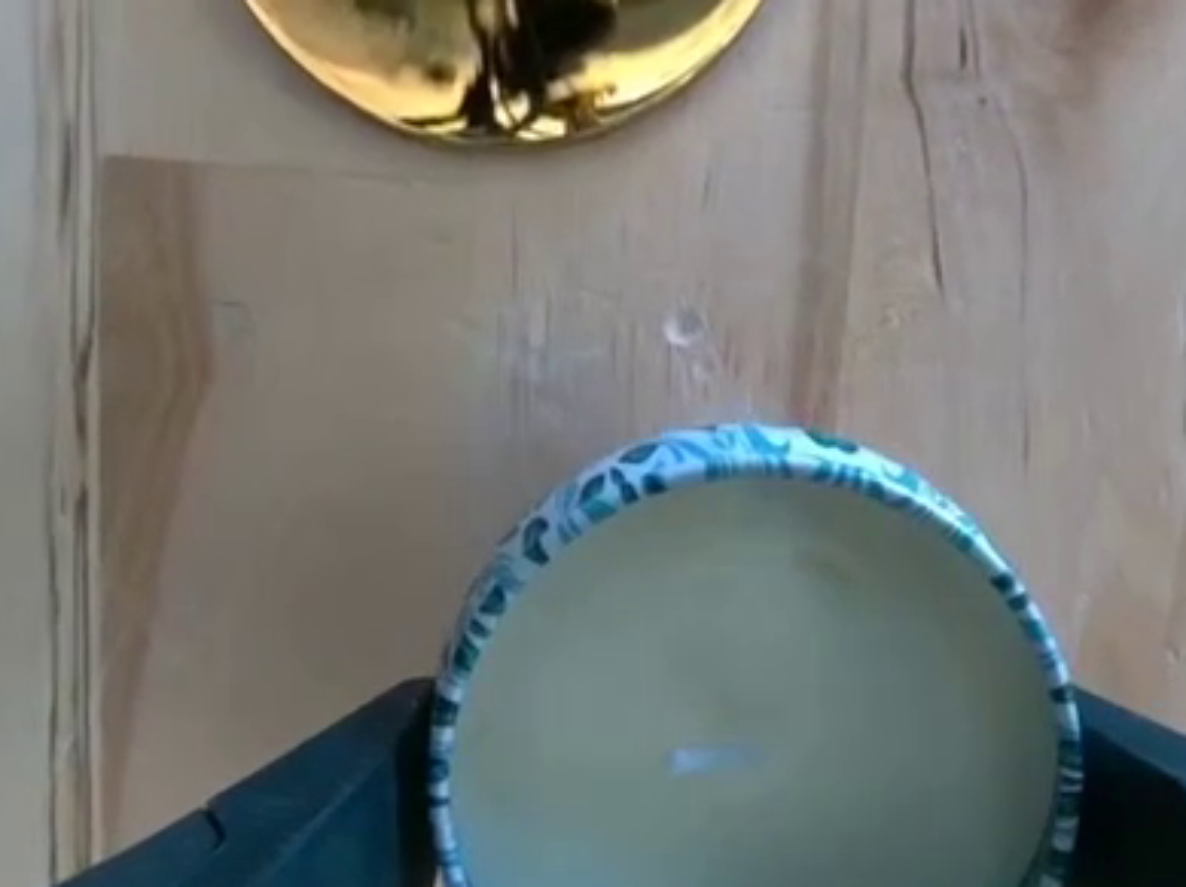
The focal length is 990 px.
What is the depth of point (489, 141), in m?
0.113
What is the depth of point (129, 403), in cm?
11.9
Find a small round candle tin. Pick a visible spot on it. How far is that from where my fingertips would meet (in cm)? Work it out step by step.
Where the fingertips would meet: pixel (755, 718), depth ~ 10.9 cm
Small round candle tin: pixel (751, 748), depth ~ 9.4 cm
Ahead = object depth - fingertip depth = 9.4 - 10.9 = -1.5 cm
Right of the fingertips ~ -0.2 cm
Down from the fingertips ~ 0.0 cm
Total distance = sqrt(ahead**2 + right**2 + down**2) = sqrt((-1.5)**2 + (-0.2)**2 + 0.0**2) = 1.5 cm
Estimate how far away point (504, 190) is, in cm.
11.6
